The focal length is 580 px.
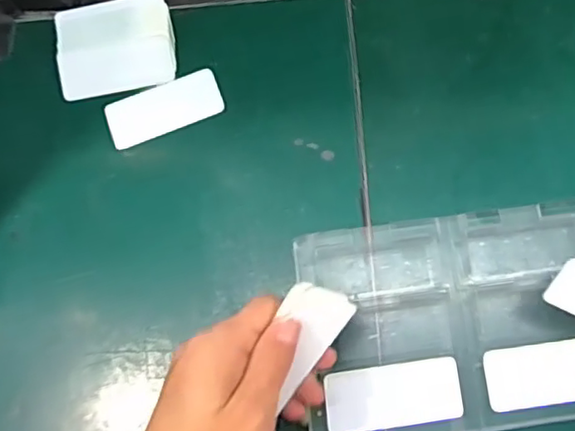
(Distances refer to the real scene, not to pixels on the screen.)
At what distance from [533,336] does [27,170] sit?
37.4 cm

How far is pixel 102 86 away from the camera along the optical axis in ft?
1.53

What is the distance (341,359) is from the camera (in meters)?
0.39

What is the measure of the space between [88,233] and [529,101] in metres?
0.33

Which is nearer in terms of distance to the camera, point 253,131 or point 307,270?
point 307,270

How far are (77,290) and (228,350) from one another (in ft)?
0.58

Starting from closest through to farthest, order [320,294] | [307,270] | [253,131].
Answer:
[320,294], [307,270], [253,131]

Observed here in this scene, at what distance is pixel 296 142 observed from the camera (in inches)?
16.84

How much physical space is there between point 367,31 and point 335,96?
0.191 ft

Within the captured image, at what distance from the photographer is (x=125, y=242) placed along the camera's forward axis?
1.431ft

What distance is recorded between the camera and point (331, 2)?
45.0 centimetres

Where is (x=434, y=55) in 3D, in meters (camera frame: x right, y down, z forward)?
(0.110, -0.120, 0.420)

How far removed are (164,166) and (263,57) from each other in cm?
11.0

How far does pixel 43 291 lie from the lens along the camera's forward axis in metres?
0.44

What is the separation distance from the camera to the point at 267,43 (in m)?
0.46

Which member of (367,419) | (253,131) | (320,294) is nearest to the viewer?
(320,294)

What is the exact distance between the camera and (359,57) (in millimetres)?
435

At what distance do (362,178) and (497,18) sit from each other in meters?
0.16

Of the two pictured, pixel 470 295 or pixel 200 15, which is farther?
pixel 200 15

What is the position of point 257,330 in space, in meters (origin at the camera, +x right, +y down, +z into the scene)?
(-0.014, 0.058, 0.310)

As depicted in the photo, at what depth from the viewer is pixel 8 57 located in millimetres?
495

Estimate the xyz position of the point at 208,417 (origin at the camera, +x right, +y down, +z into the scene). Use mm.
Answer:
(-33, 90, 280)

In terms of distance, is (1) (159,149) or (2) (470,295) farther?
(1) (159,149)
